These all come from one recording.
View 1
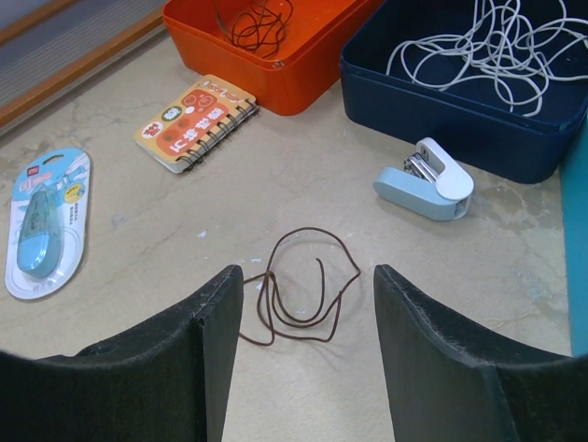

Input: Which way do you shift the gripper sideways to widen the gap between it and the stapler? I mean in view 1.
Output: left
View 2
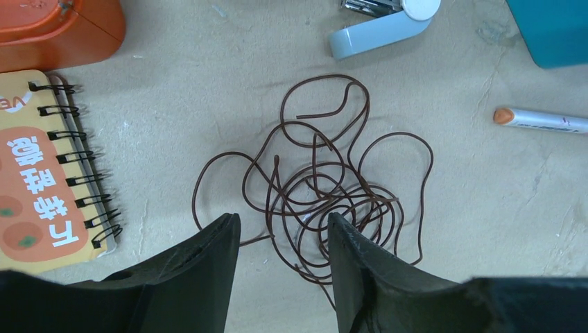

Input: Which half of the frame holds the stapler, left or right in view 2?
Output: right
